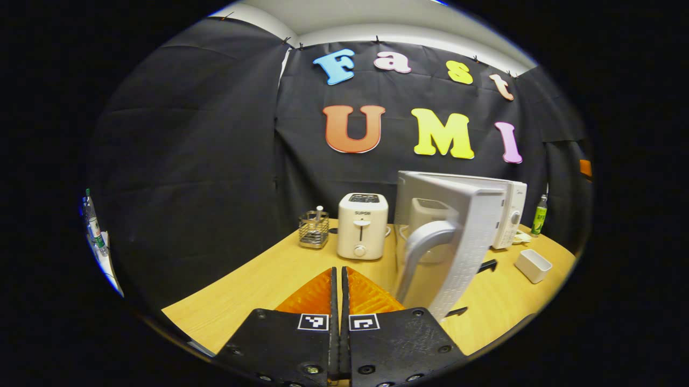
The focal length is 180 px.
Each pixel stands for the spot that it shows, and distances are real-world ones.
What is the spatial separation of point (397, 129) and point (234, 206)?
2.751ft

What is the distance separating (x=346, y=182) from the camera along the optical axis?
79.8cm

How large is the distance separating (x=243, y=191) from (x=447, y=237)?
75.2 centimetres

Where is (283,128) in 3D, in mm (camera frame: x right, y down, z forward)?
(-311, -405, 795)

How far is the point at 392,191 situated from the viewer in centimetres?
77.5

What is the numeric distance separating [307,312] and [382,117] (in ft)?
2.829

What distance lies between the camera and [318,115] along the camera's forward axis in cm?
77.2

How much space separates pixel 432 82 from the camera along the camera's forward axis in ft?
2.161

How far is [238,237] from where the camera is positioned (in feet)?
2.116

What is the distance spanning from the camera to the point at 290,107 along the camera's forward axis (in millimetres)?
776

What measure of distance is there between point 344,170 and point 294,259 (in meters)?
0.526

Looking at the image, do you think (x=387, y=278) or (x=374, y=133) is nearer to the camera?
(x=387, y=278)

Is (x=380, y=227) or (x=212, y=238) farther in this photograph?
(x=212, y=238)

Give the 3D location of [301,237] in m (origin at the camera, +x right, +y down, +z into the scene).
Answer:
(-0.116, 0.132, 0.461)

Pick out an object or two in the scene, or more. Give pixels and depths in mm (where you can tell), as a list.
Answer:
- cream two-slot toaster (361, 226): 375 mm
- wire mesh holder (314, 229)

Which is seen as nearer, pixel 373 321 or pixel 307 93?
pixel 373 321

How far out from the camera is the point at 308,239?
0.457 m

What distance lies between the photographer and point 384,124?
0.743 metres
